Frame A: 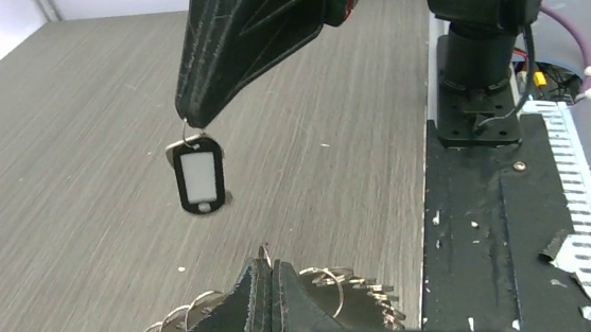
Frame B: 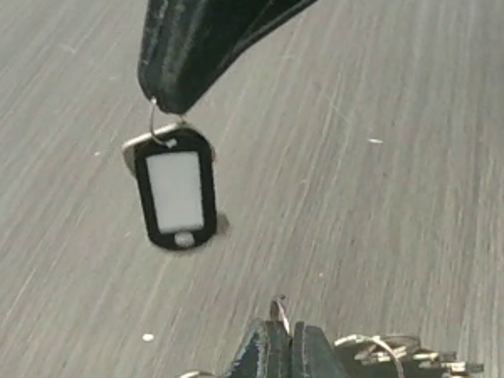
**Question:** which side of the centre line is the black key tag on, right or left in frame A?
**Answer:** left

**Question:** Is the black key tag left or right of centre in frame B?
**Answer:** left

